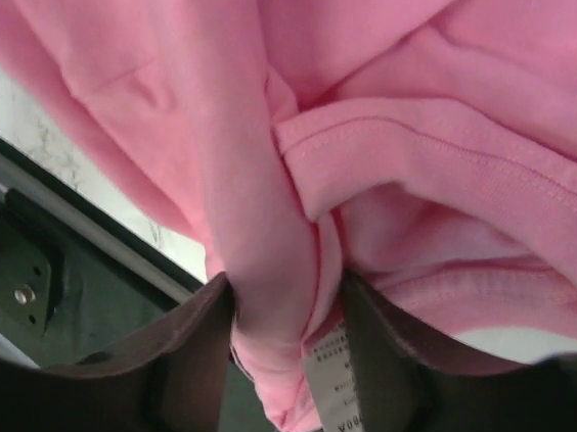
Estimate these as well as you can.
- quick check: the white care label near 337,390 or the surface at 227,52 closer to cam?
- the surface at 227,52
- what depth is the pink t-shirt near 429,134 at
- 10.9 centimeters
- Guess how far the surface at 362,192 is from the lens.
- 11.9 centimeters
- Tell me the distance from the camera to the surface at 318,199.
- 11.1 centimeters
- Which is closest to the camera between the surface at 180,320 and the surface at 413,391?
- the surface at 413,391
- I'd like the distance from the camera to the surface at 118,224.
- 20.1 centimeters
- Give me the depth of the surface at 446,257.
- 12.4 centimeters
